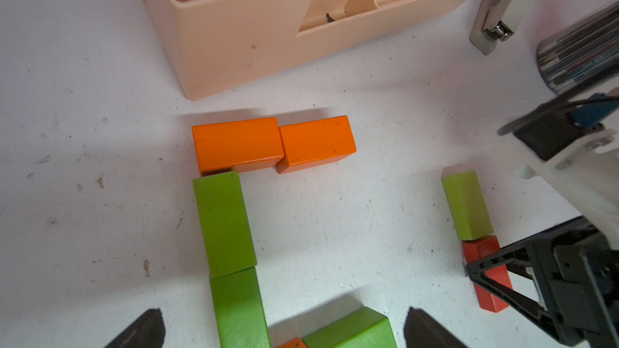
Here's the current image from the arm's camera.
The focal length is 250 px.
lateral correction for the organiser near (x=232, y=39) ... left
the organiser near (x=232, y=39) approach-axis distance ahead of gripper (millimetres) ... 100
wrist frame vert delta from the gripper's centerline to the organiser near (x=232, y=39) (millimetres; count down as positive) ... -91
